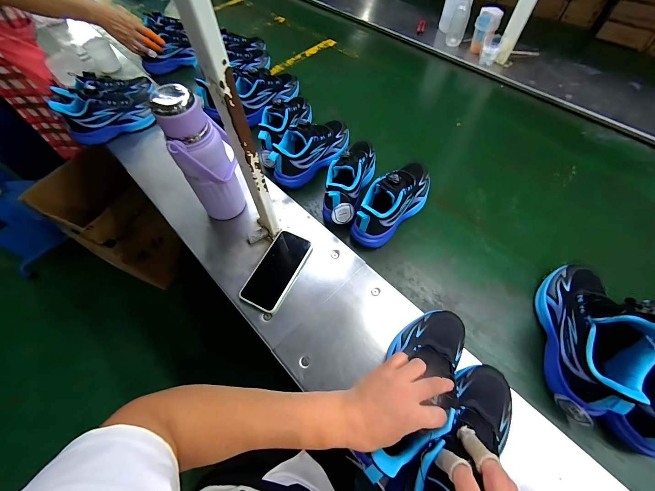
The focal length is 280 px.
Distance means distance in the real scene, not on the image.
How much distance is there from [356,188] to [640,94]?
855mm

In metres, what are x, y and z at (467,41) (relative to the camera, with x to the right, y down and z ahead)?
(0.479, -0.699, 0.944)

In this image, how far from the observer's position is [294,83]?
2.720ft

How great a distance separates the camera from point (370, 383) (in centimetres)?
31.9

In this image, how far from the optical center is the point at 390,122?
0.78 metres

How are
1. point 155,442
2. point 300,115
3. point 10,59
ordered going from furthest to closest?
1. point 10,59
2. point 300,115
3. point 155,442

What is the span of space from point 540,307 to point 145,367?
1.46 m

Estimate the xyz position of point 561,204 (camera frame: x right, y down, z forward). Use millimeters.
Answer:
(537, -93, 633)

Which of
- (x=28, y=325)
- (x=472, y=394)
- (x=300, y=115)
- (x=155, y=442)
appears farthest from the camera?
(x=28, y=325)

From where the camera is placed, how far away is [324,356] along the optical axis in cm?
46.2

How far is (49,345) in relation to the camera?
1.31 m

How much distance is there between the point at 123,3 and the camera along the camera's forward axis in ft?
4.66

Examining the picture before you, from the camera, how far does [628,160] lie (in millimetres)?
671

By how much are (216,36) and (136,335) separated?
140.6 centimetres

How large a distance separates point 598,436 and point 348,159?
614 mm

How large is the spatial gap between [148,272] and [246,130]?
1.11 metres

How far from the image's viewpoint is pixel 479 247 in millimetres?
578

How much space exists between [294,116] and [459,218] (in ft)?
1.53

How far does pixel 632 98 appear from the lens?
2.431 feet

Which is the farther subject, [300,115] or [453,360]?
[300,115]

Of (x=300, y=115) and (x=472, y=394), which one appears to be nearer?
(x=472, y=394)

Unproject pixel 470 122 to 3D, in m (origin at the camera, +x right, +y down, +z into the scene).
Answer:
(0.534, -0.462, 1.030)

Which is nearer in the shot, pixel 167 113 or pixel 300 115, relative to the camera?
pixel 167 113
